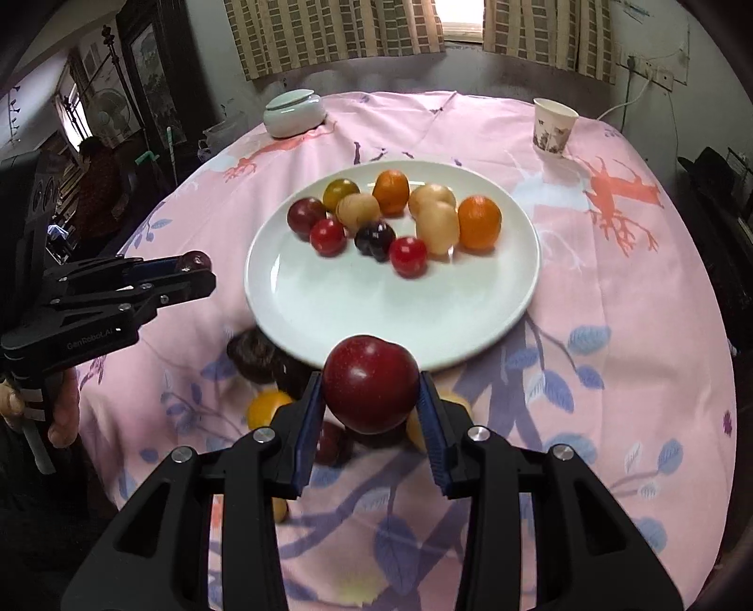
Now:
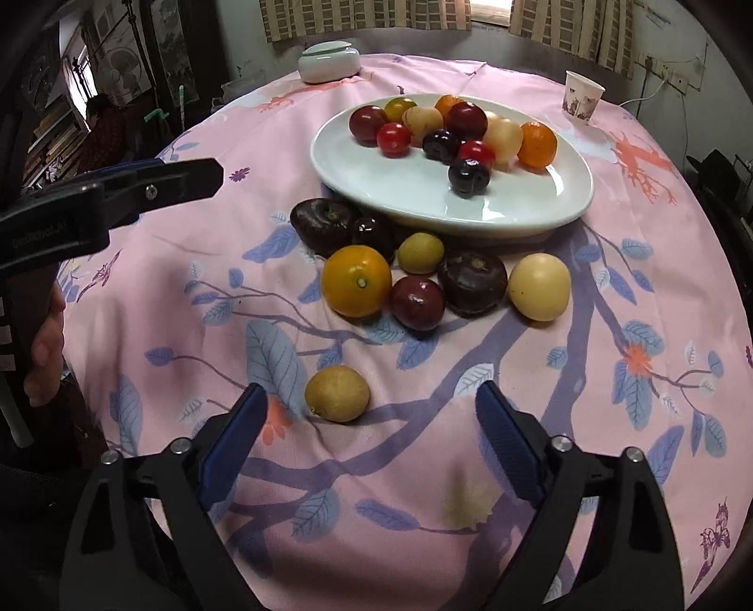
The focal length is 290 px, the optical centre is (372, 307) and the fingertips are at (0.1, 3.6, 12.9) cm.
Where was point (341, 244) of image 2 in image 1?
[267, 377]
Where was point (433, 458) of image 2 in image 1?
[334, 555]
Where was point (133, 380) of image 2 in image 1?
[133, 473]
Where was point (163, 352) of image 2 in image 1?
[151, 453]
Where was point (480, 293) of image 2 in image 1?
[377, 436]
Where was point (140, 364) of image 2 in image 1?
[136, 461]
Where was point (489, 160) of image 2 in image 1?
[419, 259]
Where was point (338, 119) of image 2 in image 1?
[281, 210]
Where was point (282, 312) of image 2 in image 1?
[229, 433]
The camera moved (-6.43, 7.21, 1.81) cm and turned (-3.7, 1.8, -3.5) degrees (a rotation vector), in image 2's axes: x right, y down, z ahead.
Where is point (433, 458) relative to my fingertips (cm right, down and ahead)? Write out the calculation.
Same point in image 1: (334, 555)
Lens distortion: too large to triangulate
Depth by eye ≈ 11.7 cm
Right of the camera ≈ 2.8 cm
Down from the camera ≈ 6.9 cm
From the fingertips = (right, down, depth) - fingertips = (2.8, 6.9, 11.7) - (0.1, 3.6, 12.9) = (2.7, 3.3, -1.2) cm
Between the fingers? no
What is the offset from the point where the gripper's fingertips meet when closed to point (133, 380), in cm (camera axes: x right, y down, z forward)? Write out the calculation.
Same point in image 1: (133, 473)
Lens distortion: too large to triangulate
Depth by eye ≈ 13.4 cm
Right of the camera ≈ -15.3 cm
Down from the camera ≈ 4.7 cm
From the fingertips = (right, down, depth) - fingertips = (-15.3, 4.7, 13.4) - (0.1, 3.6, 12.9) = (-15.4, 1.1, 0.5) cm
Between the fingers? no
